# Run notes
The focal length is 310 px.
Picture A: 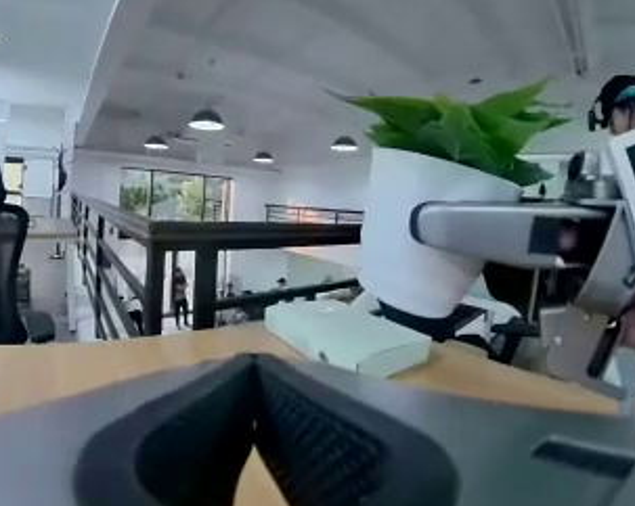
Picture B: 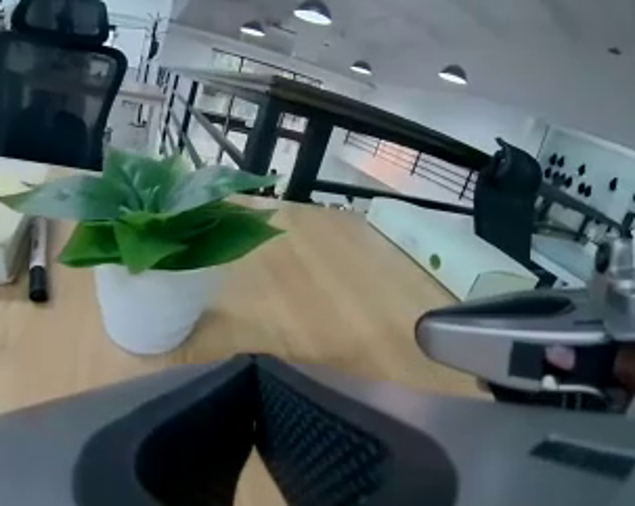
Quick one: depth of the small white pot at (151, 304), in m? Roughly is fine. approximately 0.2 m
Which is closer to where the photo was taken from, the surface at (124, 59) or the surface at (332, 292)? the surface at (332, 292)
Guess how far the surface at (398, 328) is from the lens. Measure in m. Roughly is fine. approximately 0.4 m
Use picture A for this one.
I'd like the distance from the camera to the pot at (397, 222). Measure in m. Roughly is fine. approximately 0.2 m
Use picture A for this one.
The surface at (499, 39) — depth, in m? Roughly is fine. approximately 3.7 m
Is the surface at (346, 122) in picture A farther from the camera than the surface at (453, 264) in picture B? yes
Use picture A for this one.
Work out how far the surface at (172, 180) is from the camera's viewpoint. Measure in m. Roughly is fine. approximately 6.9 m
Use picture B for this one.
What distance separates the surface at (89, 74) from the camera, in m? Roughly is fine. approximately 0.8 m
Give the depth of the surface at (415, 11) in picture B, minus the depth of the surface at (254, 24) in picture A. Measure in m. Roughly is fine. 1.2 m
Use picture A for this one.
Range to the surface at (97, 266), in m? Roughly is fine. approximately 1.6 m
